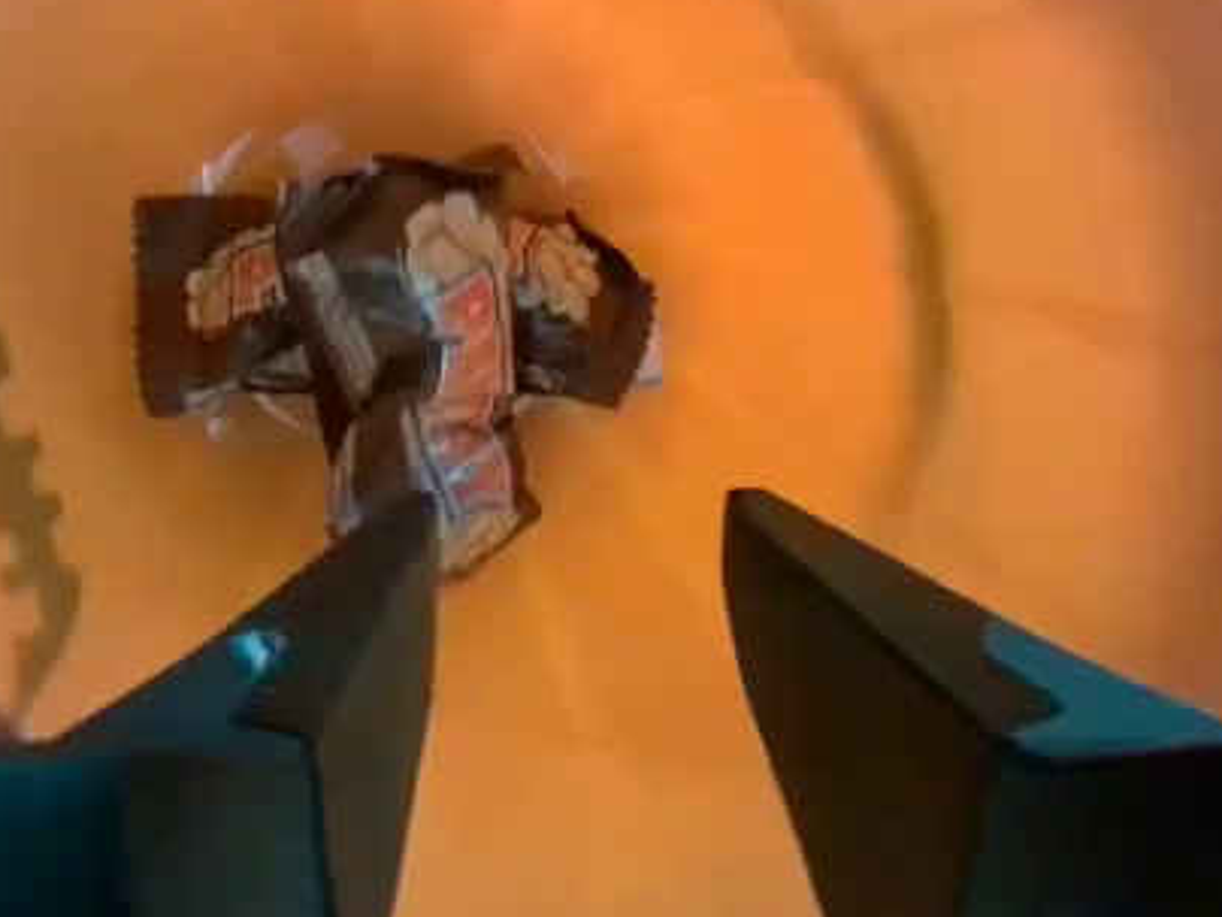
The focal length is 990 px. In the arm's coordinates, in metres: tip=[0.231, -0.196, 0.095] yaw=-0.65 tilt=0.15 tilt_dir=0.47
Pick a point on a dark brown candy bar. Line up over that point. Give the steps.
Dark brown candy bar: at (582, 322)
Where the gripper would land: (543, 379)
Offset right in the picture ≈ 0.007 m
Offset up in the picture ≈ 0.011 m
Picture right, in the arm's axes = (cos(yaw), sin(yaw)) = (cos(-0.65), sin(-0.65)) = (0.796, -0.605)
Picture up, in the arm's axes = (-sin(yaw), cos(yaw)) = (0.605, 0.796)
Move = offset right × picture right + offset up × picture up = 0.007 × (0.796, -0.605) + 0.011 × (0.605, 0.796) = (0.012, 0.005) m
Target = tip + move = (0.231, -0.196) + (0.012, 0.005) = (0.243, -0.191) m
Length of the move = √(0.012² + 0.005²) = 0.013 m
Lined up already (within 0.02 m)? 0.013 < 0.02, so yes
